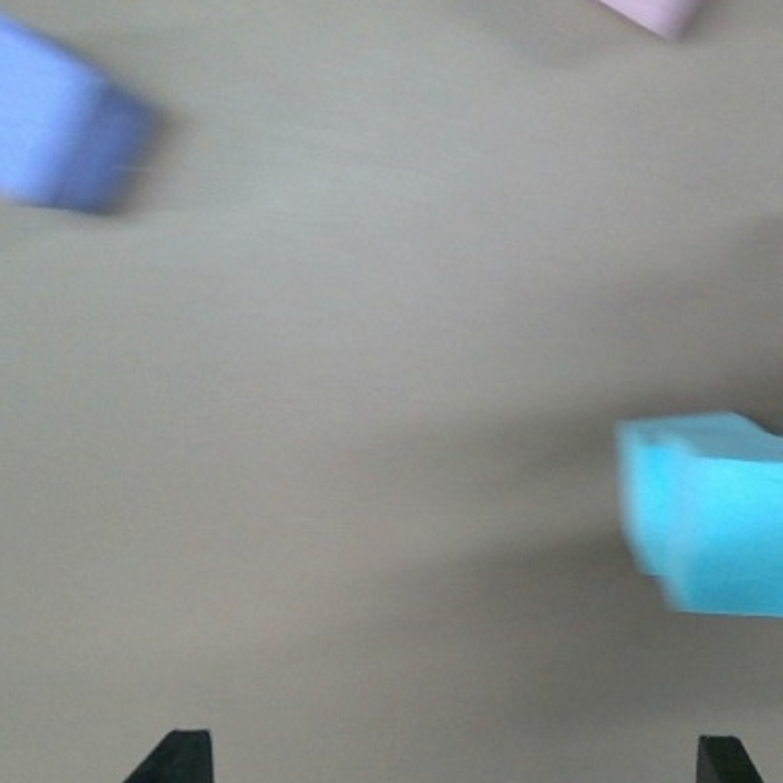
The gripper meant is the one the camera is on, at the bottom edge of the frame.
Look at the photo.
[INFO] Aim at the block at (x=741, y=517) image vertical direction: up
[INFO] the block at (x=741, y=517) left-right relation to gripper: right
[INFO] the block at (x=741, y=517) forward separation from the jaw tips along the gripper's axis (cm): 12.0
